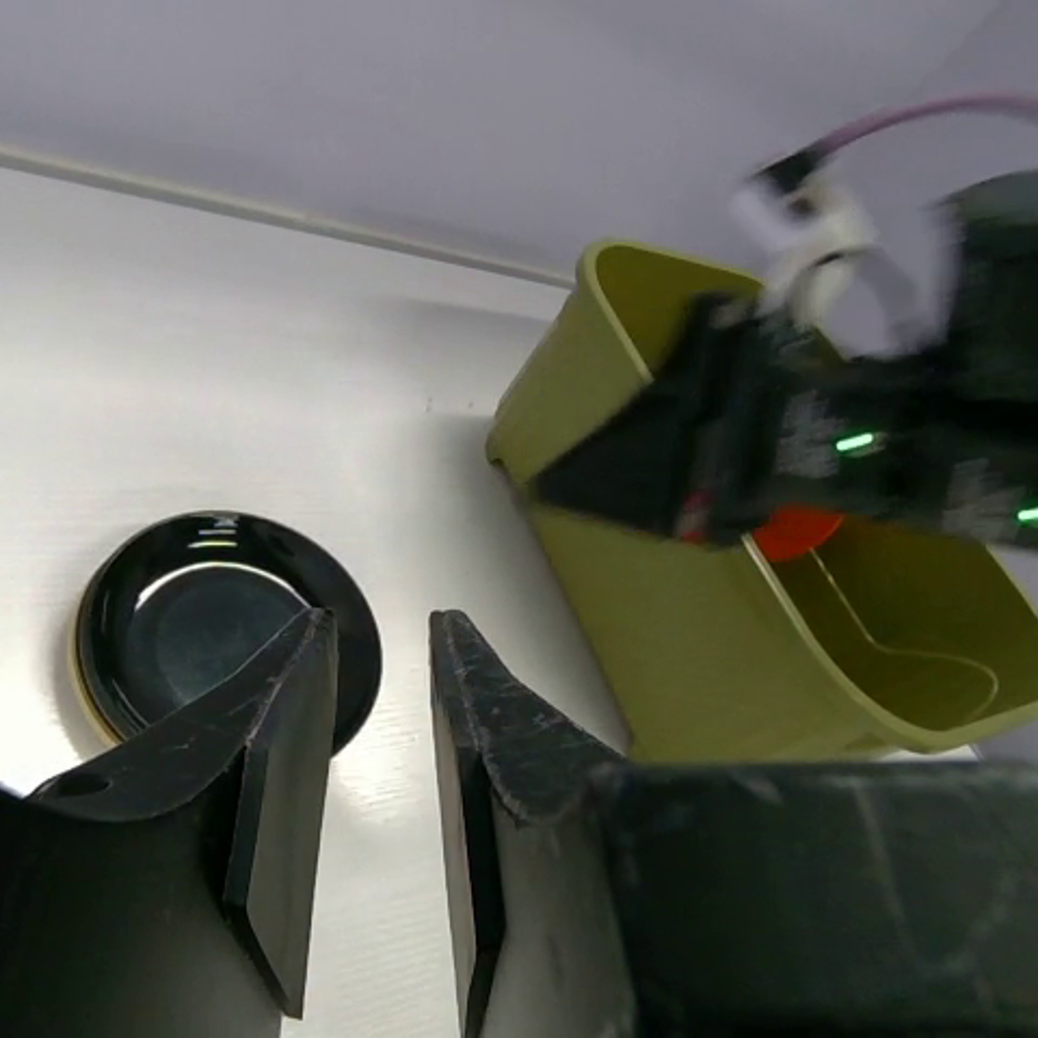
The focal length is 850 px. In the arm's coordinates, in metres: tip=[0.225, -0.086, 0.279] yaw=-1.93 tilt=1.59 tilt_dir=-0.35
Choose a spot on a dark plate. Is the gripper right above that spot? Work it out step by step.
Dark plate: pixel (187, 600)
Spot straight below the gripper: (91, 961)
Error right in the image ≈ 0.007 m
Error up in the image ≈ 0.170 m
Image right, in the arm's axes = (cos(yaw), sin(yaw)) = (cos(-1.93), sin(-1.93)) = (-0.352, -0.936)
Image up, in the arm's axes = (-sin(yaw), cos(yaw)) = (0.936, -0.352)
Move = error right · image right + error up · image up = 0.007 · (-0.352, -0.936) + 0.170 · (0.936, -0.352) = (0.157, -0.066) m
Goal = tip + move = (0.225, -0.086) + (0.157, -0.066) = (0.382, -0.152) m
Distance to move = √(0.157² + (-0.066)²) = 0.170 m
Lined up (within 0.02 m)? 0.170 ≥ 0.02, so no
